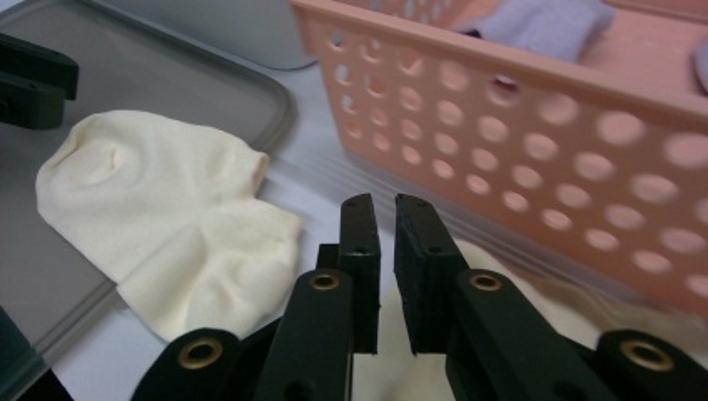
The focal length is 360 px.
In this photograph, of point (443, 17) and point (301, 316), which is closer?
point (301, 316)

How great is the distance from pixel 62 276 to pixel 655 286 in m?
0.24

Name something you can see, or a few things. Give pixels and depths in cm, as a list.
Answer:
- cream sock (167, 218): 15.7 cm
- pink perforated basket (516, 167): 12.0 cm

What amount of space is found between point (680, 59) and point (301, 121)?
0.687ft

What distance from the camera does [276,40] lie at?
209mm

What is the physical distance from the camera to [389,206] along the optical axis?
0.17 metres

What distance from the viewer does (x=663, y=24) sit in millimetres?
215

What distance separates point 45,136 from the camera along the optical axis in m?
0.22

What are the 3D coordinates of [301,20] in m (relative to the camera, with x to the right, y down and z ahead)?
(-0.018, -0.064, 0.128)

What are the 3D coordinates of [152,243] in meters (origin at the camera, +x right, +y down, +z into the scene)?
(-0.084, 0.018, 0.152)

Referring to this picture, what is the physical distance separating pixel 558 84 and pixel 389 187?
0.301 feet

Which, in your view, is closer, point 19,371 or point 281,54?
point 19,371

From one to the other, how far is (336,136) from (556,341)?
0.510ft

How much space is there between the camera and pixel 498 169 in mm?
126

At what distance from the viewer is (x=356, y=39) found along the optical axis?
11.9 cm

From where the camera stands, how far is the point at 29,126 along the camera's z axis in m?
0.18

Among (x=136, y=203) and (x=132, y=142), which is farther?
(x=132, y=142)

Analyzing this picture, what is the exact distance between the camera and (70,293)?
156 mm
